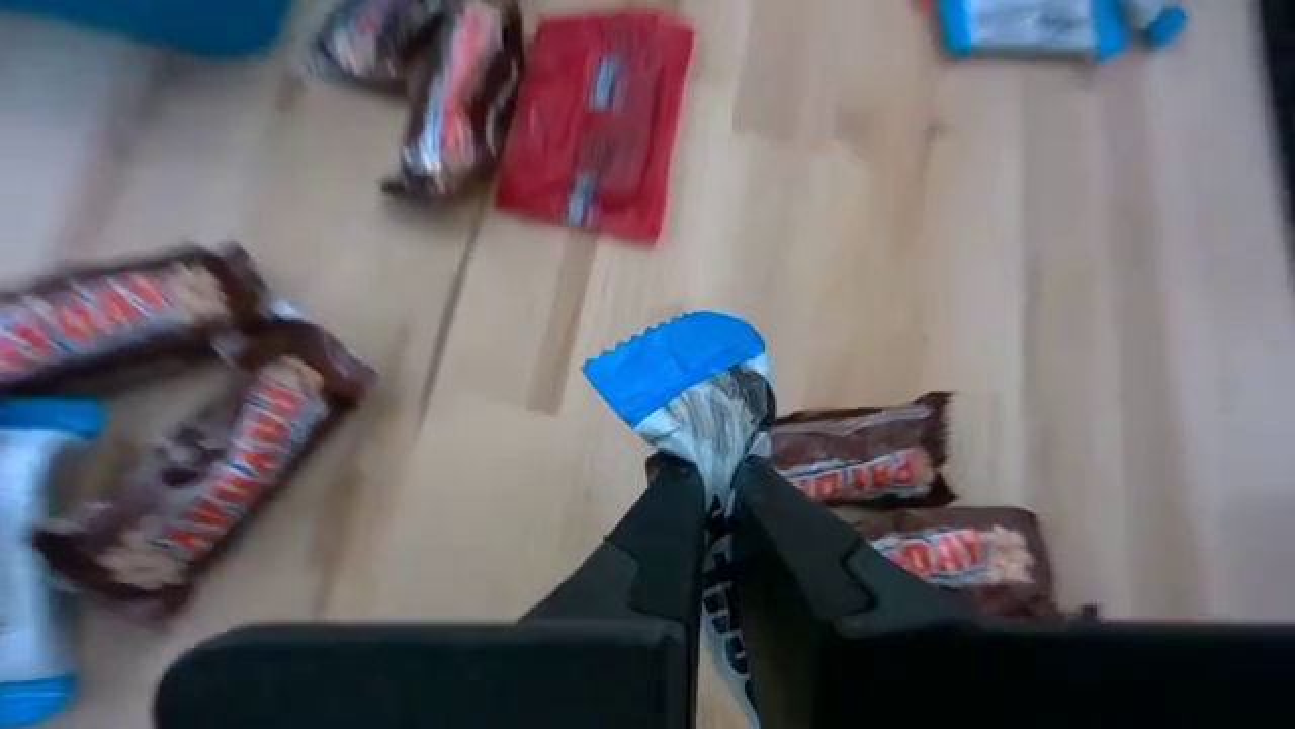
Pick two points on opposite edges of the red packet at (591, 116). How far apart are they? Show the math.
Actual span ≈ 6.2 cm
Endpoints: (518, 103), (674, 131)
Span in pixels = sqrt((674 - 518)^2 + (131 - 103)^2) = 158 px
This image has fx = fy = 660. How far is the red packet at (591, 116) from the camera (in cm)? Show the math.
Distance = focal length * actual span / span in pixels = 660 * 6.2 / 158 = 25.9 cm
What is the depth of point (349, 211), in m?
0.236
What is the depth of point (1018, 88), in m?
0.309
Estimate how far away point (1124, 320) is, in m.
0.279
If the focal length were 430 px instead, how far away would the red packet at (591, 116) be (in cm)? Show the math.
Distance = focal length * actual span / span in pixels = 430 * 6.2 / 158 = 16.9 cm
